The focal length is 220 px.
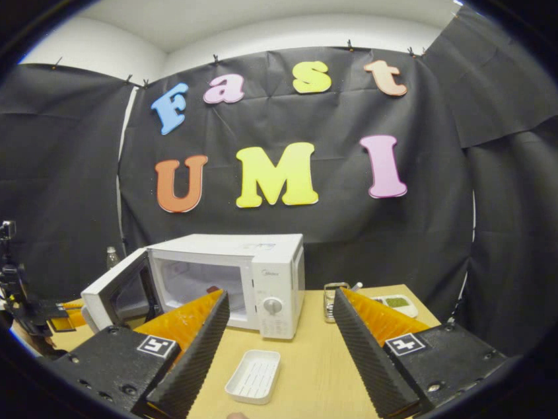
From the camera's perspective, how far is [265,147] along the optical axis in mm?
919

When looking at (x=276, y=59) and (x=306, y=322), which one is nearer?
(x=306, y=322)

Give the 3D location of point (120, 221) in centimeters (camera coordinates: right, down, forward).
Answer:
(-87.9, 7.8, 93.8)

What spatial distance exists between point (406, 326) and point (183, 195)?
1.041 meters

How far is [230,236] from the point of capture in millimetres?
698

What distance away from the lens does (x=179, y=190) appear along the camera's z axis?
0.964m

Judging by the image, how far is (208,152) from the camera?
0.960 metres

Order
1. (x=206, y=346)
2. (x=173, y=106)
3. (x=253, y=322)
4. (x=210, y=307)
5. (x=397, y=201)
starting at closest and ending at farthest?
(x=206, y=346)
(x=210, y=307)
(x=253, y=322)
(x=397, y=201)
(x=173, y=106)

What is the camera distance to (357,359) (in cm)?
8.0

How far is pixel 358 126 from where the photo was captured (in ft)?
2.691

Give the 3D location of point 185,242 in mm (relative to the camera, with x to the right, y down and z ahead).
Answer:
(-288, 117, 600)

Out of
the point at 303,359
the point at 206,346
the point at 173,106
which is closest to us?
the point at 206,346

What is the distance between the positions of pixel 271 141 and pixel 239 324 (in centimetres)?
81.9

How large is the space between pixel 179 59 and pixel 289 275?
1.766 m

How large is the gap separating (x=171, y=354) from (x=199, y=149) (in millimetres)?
1056

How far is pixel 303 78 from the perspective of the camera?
874 mm

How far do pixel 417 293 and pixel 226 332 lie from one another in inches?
31.74

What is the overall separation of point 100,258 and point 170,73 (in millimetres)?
1462

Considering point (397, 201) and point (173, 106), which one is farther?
point (173, 106)

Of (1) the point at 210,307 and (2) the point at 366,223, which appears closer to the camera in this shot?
(1) the point at 210,307

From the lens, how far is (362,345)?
8.0cm

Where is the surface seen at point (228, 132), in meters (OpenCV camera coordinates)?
(-0.240, -0.422, 0.940)

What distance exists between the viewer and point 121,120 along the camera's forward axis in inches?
38.13
